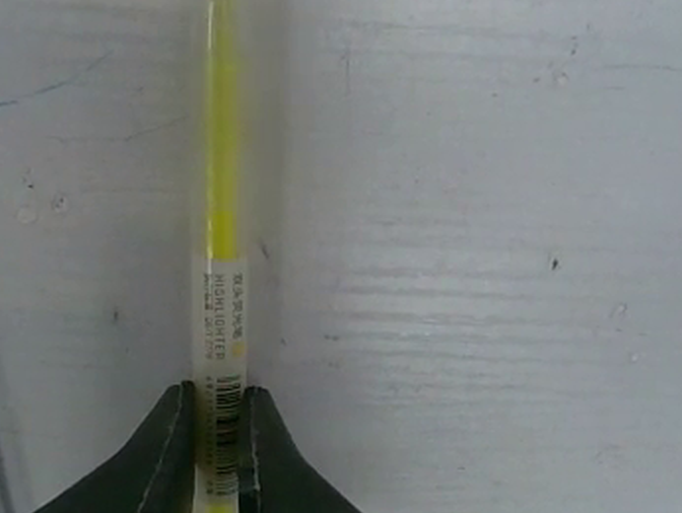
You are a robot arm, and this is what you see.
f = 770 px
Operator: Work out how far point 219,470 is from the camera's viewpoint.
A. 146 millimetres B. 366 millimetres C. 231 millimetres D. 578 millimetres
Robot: A.
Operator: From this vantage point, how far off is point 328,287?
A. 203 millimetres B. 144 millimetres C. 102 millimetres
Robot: B.
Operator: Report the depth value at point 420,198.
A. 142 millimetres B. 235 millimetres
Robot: A.
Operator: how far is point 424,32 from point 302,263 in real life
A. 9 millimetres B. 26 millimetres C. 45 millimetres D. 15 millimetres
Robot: C.
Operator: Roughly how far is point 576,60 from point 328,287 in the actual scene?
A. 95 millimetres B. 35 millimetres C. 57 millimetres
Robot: C.
